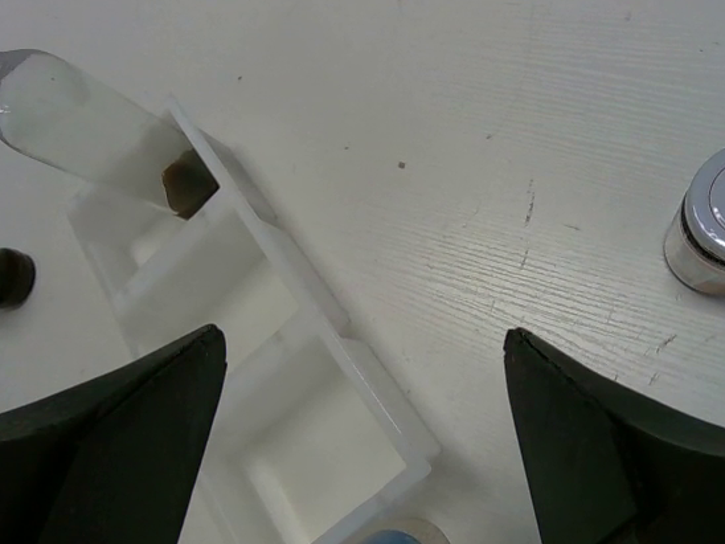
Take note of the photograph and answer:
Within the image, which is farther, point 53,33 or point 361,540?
point 53,33

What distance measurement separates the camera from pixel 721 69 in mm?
341

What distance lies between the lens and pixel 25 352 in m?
0.565

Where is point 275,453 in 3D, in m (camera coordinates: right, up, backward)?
(-0.069, -0.145, -0.416)

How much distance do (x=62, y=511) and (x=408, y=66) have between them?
0.431 meters

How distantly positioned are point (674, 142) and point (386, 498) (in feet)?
0.987

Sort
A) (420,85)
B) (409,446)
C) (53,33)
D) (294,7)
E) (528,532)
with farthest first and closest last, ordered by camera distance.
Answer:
(53,33) → (294,7) → (420,85) → (528,532) → (409,446)

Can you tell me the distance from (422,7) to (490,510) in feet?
1.337

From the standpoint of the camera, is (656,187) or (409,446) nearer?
(409,446)

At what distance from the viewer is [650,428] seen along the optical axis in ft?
0.242

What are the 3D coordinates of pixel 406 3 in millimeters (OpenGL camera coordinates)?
(39, 238, -457)

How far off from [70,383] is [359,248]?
33.4cm

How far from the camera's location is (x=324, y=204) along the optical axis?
449 mm

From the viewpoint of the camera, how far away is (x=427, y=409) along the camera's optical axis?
0.375 metres

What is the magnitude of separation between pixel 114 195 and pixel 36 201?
0.676 ft

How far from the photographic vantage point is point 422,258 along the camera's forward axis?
1.319 ft

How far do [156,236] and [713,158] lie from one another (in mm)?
465

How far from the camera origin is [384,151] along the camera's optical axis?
1.430 ft

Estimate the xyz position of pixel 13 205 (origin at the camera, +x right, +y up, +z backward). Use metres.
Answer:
(-0.412, 0.078, -0.627)

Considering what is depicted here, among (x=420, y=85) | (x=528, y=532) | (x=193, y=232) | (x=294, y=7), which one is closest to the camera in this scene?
(x=528, y=532)

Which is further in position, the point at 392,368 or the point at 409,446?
the point at 392,368

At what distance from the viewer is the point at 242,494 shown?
400 mm

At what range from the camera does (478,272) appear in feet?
1.252
